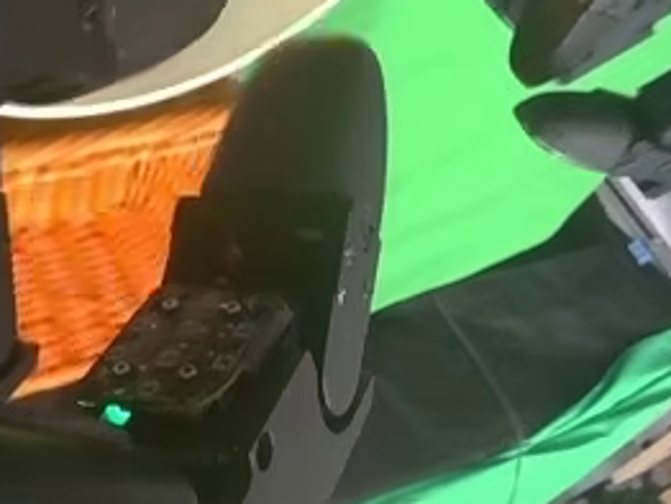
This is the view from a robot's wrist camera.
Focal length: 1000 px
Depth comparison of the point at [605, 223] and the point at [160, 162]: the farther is the point at [605, 223].
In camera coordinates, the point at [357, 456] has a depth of 107.3 centimetres.
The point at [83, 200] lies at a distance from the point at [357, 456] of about 63.4 centimetres.
